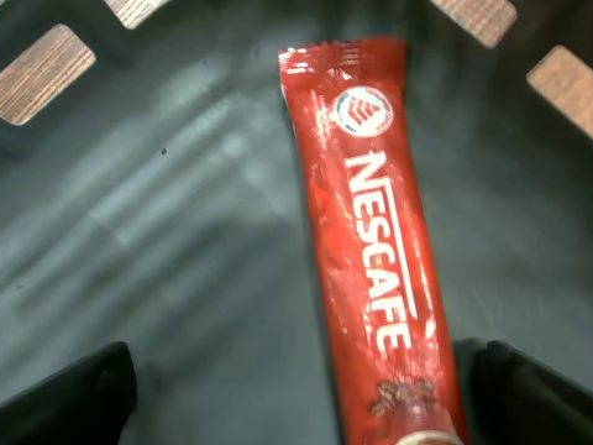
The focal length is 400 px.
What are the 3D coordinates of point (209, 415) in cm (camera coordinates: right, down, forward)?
(-2.2, 5.0, 10.3)

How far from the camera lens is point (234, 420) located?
0.103 meters

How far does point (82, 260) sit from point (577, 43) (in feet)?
0.412

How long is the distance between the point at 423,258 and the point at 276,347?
4.4 cm

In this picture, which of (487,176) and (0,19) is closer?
(0,19)

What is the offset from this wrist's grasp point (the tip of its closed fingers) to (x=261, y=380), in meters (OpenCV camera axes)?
(-0.011, 0.007, 0.009)

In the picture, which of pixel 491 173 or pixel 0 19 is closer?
pixel 0 19

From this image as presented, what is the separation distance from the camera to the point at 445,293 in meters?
0.102

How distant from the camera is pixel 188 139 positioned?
11.4 centimetres

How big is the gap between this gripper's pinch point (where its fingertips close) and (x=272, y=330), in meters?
0.014

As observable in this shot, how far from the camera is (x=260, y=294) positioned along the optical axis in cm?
10.8

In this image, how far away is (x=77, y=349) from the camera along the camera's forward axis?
10.7cm

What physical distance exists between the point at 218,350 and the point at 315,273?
0.033 m

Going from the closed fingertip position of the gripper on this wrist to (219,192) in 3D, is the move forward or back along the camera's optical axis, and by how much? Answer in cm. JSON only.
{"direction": "forward", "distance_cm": 1.9}

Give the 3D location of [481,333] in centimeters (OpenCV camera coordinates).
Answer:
(4.7, 2.8, 10.0)

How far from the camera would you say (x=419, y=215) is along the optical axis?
0.101 m

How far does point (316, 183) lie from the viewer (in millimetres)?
103

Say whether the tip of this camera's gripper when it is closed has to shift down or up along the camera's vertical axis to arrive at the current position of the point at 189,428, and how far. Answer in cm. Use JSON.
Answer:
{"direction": "down", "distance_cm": 1.9}

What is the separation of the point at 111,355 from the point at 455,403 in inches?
3.05

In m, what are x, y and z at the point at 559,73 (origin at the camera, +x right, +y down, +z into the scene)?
(0.059, -0.033, 0.087)

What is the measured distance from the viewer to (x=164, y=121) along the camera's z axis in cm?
11.2

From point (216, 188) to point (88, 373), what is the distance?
5.6cm

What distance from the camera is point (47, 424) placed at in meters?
0.066

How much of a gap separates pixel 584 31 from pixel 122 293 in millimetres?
121

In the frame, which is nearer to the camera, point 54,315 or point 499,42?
point 499,42
